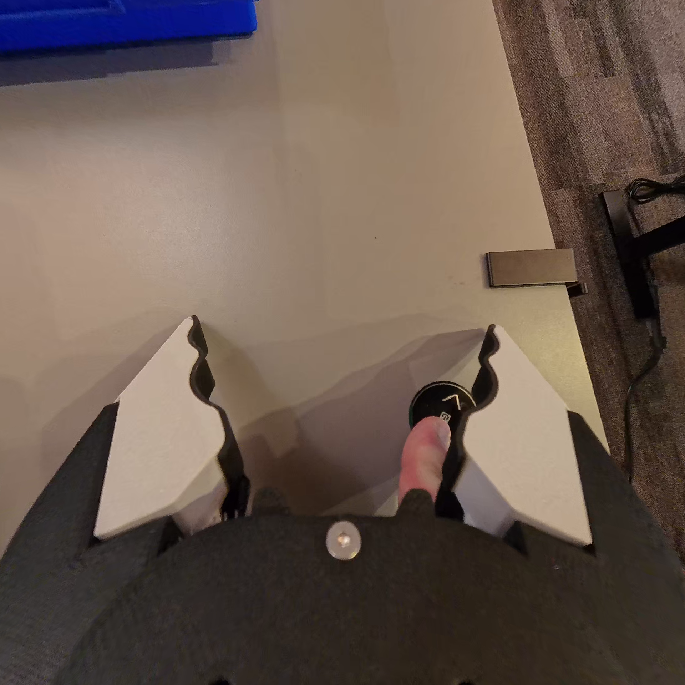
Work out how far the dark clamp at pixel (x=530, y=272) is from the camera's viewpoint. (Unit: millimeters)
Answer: Approx. 146 mm.
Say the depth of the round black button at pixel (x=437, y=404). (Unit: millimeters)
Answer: Approx. 137 mm.
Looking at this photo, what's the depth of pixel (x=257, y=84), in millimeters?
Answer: Approx. 160 mm.
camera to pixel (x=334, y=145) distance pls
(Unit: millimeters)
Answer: Approx. 158 mm.
